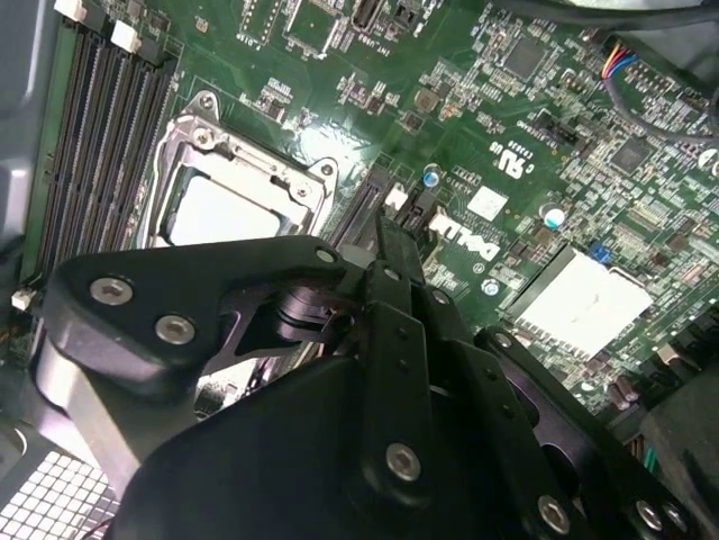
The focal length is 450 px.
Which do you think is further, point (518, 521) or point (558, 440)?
point (558, 440)

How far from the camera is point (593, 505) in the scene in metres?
0.090

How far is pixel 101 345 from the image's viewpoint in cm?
6.6

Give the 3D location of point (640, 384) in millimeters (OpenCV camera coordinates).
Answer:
(147, 61, 228)

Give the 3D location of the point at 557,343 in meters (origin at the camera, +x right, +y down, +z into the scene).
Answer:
(0.101, 0.039, 0.223)

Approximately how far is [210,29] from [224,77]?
17mm

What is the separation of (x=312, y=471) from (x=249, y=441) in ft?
0.033

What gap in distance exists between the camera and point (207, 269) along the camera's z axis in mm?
89

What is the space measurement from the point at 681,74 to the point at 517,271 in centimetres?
9.6

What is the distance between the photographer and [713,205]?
18.2 cm

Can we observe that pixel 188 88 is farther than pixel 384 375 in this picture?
Yes

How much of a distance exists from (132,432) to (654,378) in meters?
0.239

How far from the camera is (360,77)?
0.172m

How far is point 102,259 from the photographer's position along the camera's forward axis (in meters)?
0.077

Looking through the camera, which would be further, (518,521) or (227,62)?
(227,62)

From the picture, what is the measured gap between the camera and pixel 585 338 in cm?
20.8

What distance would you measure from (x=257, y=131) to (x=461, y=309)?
125mm

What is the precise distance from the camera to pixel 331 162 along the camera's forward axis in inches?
7.41

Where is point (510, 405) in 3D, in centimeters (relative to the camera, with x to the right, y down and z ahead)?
(3.1, 2.8, 9.1)

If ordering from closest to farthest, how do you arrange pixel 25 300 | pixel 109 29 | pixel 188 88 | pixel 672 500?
1. pixel 672 500
2. pixel 109 29
3. pixel 188 88
4. pixel 25 300

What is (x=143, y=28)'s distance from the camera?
0.160 meters

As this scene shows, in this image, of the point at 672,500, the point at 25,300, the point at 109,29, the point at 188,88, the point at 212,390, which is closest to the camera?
the point at 672,500

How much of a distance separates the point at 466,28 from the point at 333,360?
0.134m
